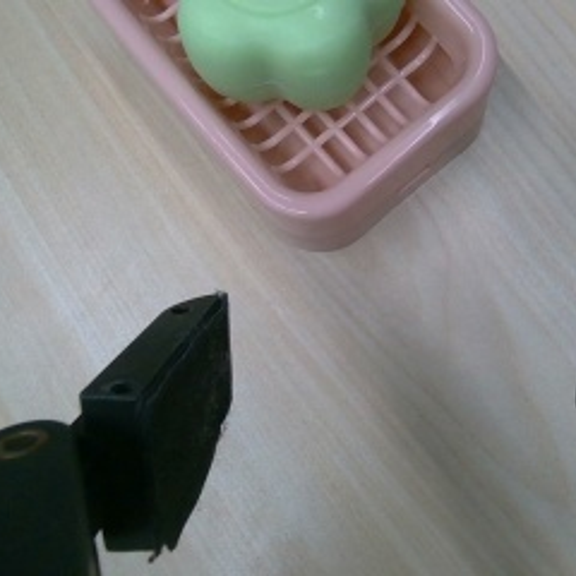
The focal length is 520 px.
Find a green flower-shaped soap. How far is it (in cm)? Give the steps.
Location: (286, 44)
Edge pixels: (188, 56), (370, 56)
Span in the image = 370 - 188 = 182 px
Physical span: about 4.9 cm
Depth = focal length * physical span / span in the image = 520 * 4.9 / 182 = 14.0 cm
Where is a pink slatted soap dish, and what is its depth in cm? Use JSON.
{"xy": [399, 147], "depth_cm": 14.6}
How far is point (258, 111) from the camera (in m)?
0.167
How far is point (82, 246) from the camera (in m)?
0.181
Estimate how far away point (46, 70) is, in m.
0.191
